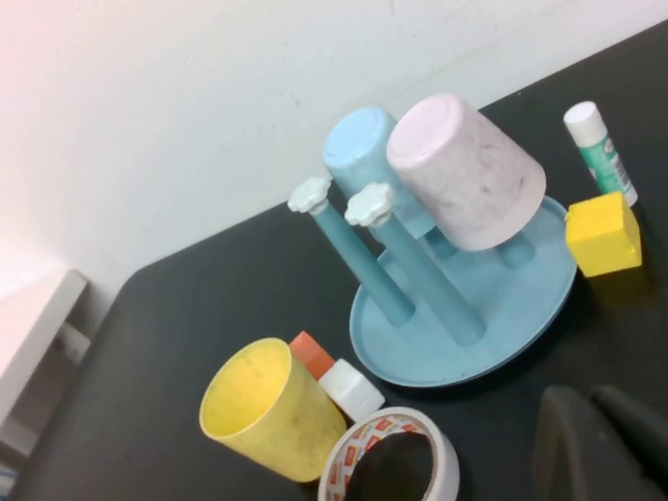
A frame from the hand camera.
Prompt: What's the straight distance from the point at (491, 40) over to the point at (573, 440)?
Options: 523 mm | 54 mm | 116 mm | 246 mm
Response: 523 mm

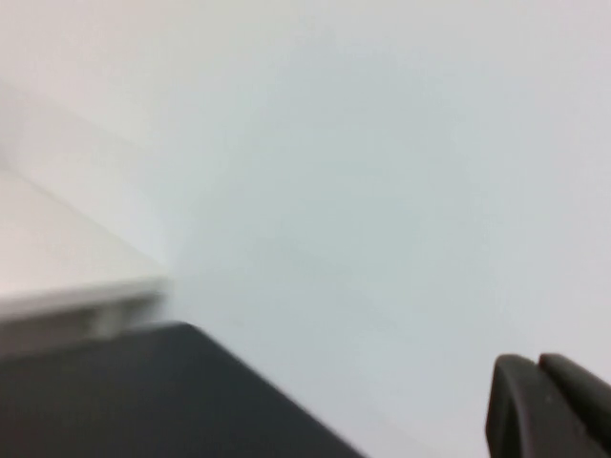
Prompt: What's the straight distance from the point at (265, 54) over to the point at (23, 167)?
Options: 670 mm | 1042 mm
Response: 670 mm

